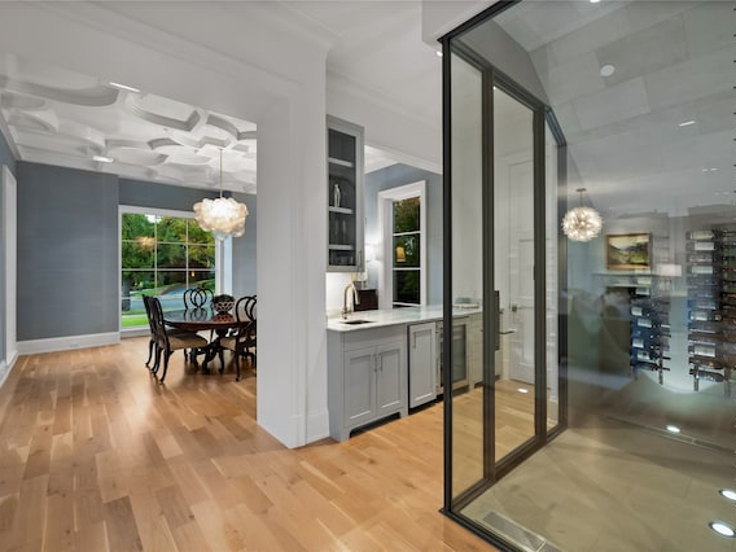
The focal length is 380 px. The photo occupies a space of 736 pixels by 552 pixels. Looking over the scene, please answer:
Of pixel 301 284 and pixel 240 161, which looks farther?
pixel 240 161

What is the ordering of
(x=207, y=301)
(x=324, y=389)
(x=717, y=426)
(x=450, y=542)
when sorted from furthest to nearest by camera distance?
(x=207, y=301) > (x=324, y=389) > (x=450, y=542) > (x=717, y=426)

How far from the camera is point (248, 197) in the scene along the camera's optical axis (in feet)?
26.3

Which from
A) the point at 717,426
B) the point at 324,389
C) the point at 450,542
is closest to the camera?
the point at 717,426

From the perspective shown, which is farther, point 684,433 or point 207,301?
point 207,301

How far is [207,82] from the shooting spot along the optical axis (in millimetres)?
2422

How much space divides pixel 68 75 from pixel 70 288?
396 centimetres

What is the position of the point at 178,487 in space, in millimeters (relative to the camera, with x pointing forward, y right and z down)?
(2197, -1079, 1208)

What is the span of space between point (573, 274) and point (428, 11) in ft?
4.94

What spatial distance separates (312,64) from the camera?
2776 millimetres

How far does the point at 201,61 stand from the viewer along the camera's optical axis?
228 cm

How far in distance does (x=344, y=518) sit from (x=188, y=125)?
440 centimetres

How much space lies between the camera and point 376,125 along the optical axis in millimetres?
3707

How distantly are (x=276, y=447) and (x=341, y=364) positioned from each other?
0.72 metres

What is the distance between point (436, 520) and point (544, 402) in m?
0.81

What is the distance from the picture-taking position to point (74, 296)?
6195mm

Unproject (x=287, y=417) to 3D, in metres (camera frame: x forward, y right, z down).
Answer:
(2.71, -0.57, 1.01)

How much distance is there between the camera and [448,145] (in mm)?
1962

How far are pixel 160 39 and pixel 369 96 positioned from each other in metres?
1.87

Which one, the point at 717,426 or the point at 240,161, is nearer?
the point at 717,426

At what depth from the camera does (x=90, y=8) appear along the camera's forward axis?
1.95 metres

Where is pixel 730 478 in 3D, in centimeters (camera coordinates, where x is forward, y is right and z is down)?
(115, 114, 64)

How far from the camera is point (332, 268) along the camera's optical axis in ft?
10.4
